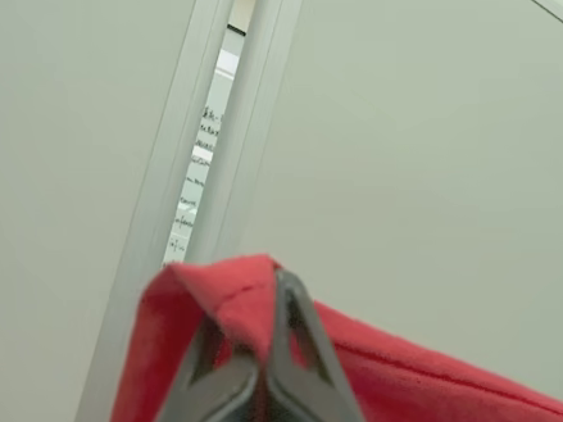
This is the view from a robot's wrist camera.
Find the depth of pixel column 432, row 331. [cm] Looks like 55.7 cm.
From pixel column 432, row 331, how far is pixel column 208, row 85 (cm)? Just about 28.6 cm.
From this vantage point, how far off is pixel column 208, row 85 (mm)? Estimated at 491 mm.
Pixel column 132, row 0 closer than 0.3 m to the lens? no
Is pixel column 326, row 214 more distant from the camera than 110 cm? no
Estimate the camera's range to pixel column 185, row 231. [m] About 0.468 m from the camera.
